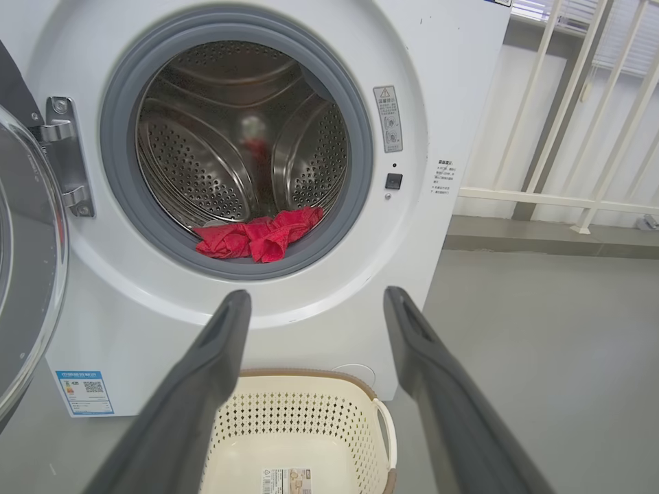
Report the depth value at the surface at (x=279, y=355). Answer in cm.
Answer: 55.1 cm
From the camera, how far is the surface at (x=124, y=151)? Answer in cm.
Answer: 38.2 cm
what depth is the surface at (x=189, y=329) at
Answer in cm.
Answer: 49.4 cm
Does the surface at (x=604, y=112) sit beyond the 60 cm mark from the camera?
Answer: Yep
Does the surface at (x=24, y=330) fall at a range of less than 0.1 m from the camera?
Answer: Nope
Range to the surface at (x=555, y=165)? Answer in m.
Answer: 1.483 m
